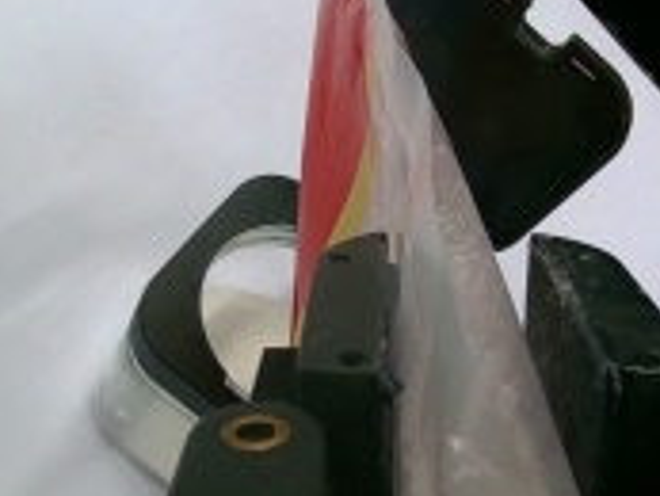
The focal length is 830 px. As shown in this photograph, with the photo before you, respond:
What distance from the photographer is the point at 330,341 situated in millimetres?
85

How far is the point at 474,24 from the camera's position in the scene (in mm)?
216

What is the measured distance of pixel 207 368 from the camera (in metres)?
0.21

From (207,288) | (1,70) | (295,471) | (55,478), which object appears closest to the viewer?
(295,471)

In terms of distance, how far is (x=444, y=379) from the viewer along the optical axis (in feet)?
0.28

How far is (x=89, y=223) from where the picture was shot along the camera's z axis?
31.0 cm

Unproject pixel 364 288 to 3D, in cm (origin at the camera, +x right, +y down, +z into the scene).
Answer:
(0.4, 0.5, 9.7)

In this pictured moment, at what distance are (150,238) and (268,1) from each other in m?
0.14

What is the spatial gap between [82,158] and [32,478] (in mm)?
121

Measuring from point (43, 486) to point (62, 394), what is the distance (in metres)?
0.03

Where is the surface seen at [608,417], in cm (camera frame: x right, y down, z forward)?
(2.7, 1.6, 7.7)

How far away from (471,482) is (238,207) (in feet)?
0.56

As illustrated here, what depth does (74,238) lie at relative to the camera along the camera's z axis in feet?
1.00

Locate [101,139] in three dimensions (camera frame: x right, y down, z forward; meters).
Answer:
(-0.088, -0.041, 0.327)

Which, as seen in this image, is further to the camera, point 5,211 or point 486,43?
point 5,211

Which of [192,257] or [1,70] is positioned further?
[1,70]

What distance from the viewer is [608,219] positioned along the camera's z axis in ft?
1.38

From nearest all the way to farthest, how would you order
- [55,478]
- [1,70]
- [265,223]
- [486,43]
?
1. [486,43]
2. [265,223]
3. [55,478]
4. [1,70]

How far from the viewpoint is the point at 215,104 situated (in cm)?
35.5

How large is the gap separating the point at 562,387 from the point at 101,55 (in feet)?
0.96

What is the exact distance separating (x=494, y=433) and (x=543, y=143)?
6.09 inches

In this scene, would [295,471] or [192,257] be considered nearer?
[295,471]

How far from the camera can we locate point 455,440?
0.08m
